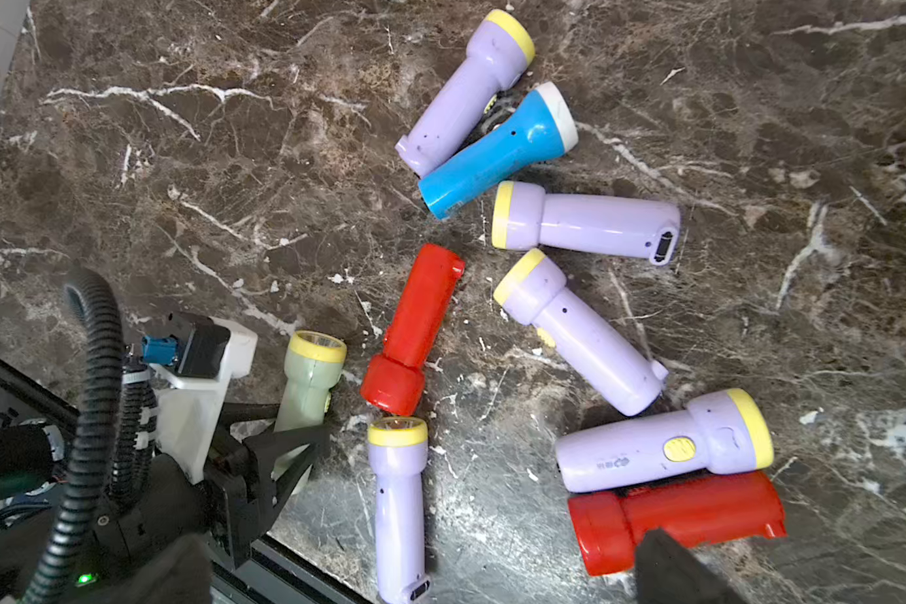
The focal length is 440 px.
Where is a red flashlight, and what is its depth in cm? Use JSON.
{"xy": [391, 390], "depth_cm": 31.8}
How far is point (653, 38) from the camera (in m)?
0.33
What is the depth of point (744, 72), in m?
0.31
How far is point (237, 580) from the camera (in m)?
0.39
